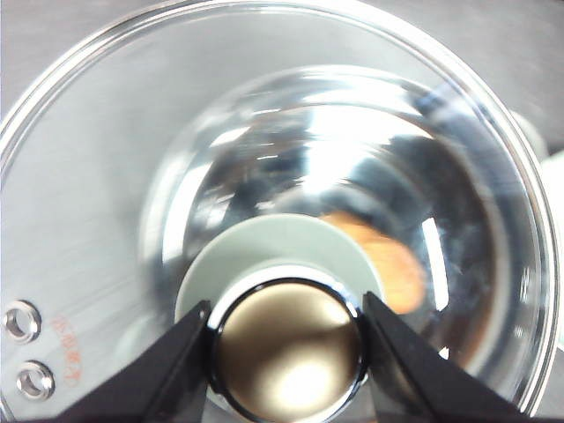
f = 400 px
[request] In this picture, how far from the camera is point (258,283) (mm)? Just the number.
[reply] 106
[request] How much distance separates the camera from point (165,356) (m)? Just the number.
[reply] 0.088
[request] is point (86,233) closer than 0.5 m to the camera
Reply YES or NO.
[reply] YES.
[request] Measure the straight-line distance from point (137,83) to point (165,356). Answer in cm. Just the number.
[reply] 36.6
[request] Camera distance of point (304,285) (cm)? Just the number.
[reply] 10.6
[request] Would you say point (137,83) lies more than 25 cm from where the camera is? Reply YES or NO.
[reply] YES.
